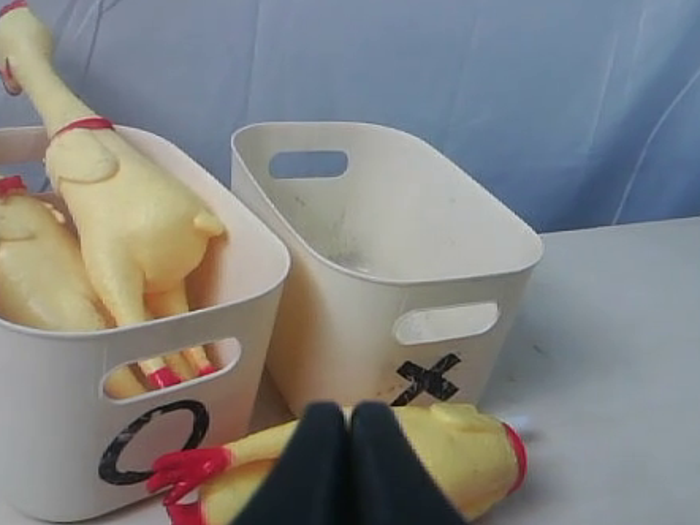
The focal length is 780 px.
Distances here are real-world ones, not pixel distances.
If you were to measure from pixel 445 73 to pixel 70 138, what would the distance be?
0.470 m

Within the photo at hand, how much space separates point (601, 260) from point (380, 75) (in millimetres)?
315

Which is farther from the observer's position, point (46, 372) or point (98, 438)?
point (98, 438)

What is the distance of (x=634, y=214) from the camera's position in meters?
1.136

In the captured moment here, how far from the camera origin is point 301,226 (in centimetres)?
70.7

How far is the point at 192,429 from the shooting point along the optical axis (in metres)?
0.455

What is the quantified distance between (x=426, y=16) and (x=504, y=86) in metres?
0.147

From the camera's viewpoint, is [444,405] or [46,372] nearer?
[46,372]

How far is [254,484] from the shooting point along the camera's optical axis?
44.9 cm

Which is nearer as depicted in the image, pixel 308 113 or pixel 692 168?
pixel 308 113

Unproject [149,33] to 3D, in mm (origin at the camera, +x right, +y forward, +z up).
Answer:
(-181, 701, 207)

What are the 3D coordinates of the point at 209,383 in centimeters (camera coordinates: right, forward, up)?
(-7.9, 43.9, -6.8)

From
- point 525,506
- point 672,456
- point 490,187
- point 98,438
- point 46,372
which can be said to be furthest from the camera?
point 490,187

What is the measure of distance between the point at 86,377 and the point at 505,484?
25.6cm

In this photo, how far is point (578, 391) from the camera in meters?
0.650

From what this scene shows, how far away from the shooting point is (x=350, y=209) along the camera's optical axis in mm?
718

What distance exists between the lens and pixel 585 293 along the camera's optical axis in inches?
31.22

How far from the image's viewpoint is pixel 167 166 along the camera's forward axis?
56.0 cm

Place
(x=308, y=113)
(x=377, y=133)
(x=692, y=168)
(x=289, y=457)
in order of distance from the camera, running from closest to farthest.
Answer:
(x=289, y=457), (x=377, y=133), (x=308, y=113), (x=692, y=168)

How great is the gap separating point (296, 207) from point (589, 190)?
0.532 m

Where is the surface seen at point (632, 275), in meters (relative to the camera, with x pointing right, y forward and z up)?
(0.304, 0.847, -0.014)

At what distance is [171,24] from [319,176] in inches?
7.57

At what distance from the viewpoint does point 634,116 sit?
102.6 centimetres
